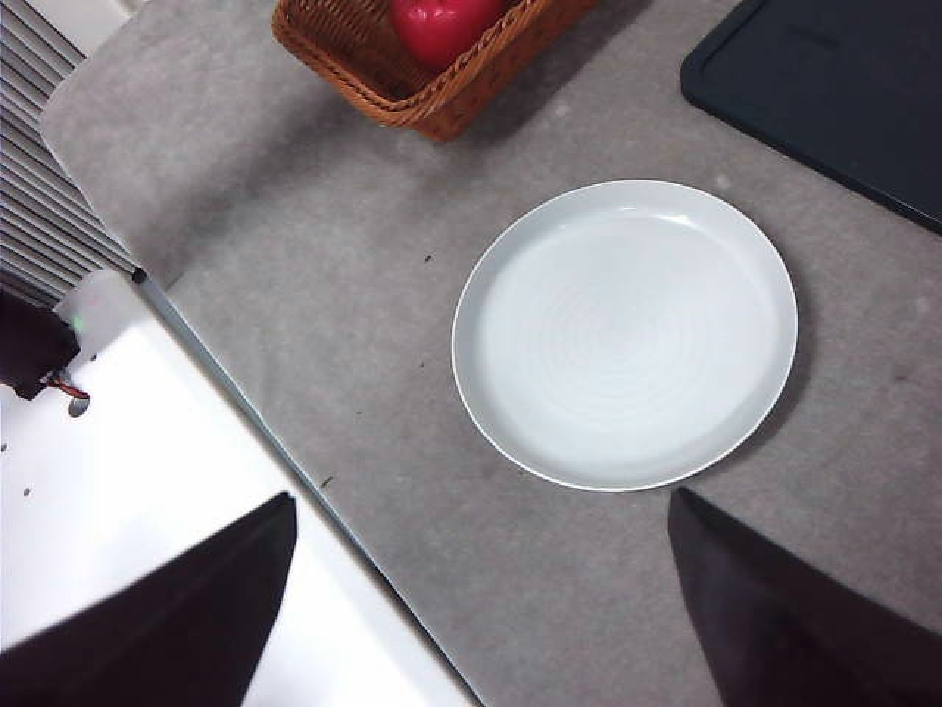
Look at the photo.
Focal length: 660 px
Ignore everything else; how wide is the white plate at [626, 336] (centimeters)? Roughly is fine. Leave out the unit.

19

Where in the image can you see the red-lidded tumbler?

no red-lidded tumbler visible

